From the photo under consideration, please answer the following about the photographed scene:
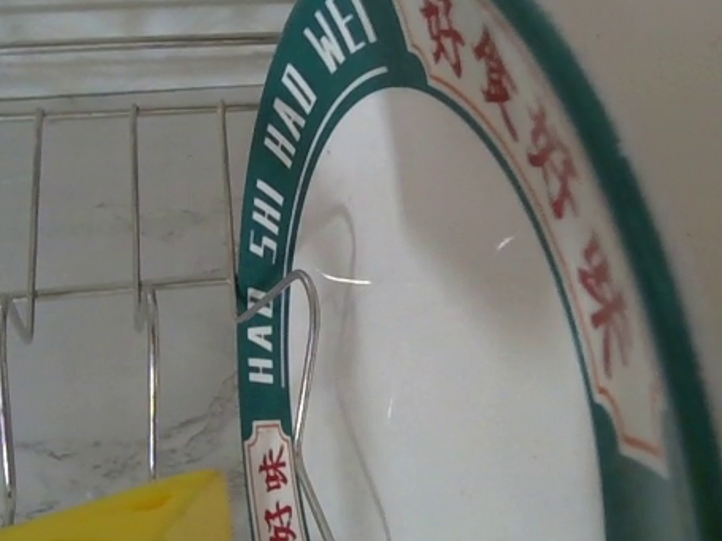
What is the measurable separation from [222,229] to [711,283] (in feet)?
0.554

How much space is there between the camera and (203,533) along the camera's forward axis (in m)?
0.081

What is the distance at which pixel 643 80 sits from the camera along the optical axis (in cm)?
11.0

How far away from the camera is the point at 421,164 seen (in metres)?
0.137

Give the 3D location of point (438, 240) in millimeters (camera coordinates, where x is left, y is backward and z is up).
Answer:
(-18, -140, 7)

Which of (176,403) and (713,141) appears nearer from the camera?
(713,141)

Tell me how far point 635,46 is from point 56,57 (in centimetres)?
18.2

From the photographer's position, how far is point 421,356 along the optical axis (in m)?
0.148

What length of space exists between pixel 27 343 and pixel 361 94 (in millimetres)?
151

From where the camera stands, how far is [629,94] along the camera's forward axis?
11.3cm

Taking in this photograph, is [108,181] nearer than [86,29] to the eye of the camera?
No

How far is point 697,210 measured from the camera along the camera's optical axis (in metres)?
0.103

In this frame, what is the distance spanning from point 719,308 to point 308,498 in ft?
0.416

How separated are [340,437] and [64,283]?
116 mm

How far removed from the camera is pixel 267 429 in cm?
19.2

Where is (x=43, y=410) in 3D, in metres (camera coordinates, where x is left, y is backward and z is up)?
(0.104, -0.211, -0.046)

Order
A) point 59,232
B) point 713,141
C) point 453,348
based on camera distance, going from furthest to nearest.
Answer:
1. point 59,232
2. point 453,348
3. point 713,141

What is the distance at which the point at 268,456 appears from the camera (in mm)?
191

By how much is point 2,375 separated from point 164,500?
0.161 metres

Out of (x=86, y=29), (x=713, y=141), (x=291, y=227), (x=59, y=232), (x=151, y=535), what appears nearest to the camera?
(x=151, y=535)

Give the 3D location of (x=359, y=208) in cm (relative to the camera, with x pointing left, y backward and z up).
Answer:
(0.0, -15.8, 1.6)

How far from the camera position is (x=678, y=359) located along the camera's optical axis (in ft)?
0.160

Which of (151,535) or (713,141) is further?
(713,141)
